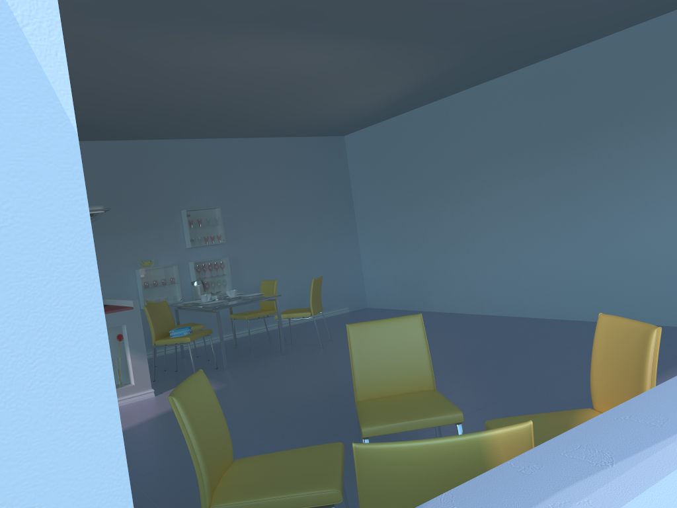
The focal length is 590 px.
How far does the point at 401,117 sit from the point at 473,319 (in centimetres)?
272

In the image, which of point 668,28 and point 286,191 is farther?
point 286,191

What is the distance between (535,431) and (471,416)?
1.40m

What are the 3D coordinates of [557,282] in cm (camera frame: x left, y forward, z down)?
(-211, 564, 27)

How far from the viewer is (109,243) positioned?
6.53 meters

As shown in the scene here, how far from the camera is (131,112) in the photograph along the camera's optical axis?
5506 mm

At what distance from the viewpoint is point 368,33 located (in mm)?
4203

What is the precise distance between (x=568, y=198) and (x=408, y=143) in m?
2.40

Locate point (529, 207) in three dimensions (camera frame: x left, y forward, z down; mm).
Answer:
(-1889, 5808, -462)

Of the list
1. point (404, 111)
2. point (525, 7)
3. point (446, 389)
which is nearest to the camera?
point (446, 389)

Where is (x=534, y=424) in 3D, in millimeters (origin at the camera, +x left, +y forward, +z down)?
(-656, 1962, 572)

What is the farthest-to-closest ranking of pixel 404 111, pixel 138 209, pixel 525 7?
pixel 404 111
pixel 138 209
pixel 525 7

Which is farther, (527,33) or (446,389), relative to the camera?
(527,33)

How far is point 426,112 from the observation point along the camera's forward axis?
7006 mm

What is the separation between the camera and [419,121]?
7114 mm

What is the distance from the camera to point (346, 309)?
8.27 metres

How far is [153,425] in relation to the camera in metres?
3.94

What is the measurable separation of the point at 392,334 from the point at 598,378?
88 cm

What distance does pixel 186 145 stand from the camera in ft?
23.3

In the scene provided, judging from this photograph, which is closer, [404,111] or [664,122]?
[664,122]

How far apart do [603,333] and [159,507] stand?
2012mm

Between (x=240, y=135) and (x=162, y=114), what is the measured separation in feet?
5.67

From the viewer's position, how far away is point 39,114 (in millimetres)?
382
